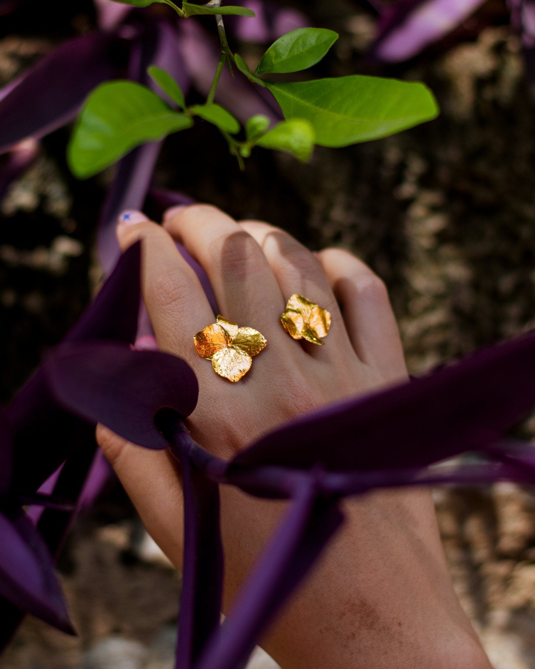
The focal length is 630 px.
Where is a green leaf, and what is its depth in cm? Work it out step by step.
Location: (356, 106)
Endpoints: (277, 101), (437, 109)
Size in pixels = sqrt((437 - 277)**2 + (109 - 101)**2) = 160 px
Real size ~ 5.0 cm
Distance = focal length * real size / size in pixels = 630 * 5.0 / 160 = 19.7 cm
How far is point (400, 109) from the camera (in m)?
0.188
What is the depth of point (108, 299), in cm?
20.2
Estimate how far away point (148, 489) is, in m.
0.263
